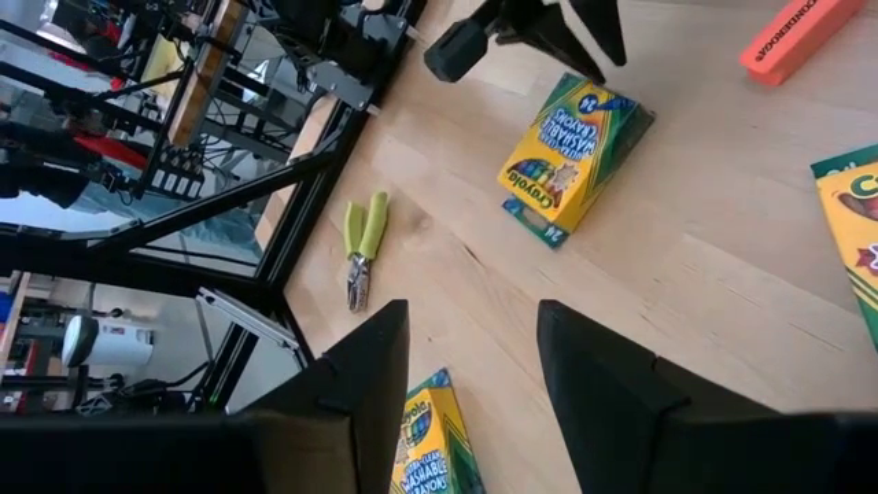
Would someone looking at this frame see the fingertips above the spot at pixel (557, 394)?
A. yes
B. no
A.
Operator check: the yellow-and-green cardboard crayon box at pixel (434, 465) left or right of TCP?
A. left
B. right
A.
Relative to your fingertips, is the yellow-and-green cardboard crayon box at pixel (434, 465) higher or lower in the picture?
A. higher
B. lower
B.
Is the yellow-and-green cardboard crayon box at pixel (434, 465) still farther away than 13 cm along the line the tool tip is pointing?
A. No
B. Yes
B.
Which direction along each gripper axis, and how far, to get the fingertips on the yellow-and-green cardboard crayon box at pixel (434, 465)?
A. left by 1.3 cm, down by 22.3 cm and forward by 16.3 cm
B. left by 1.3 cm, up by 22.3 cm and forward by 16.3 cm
A.
